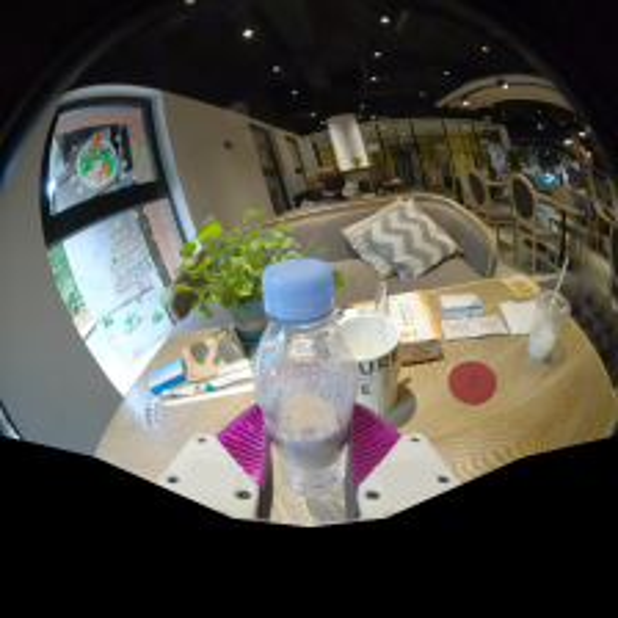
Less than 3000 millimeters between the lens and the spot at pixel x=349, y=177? No
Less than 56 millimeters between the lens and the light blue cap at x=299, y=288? No
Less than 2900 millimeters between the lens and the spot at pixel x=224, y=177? Yes
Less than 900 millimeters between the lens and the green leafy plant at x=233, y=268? Yes
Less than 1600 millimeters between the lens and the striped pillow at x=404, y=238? Yes
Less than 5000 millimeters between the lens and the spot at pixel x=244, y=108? Yes
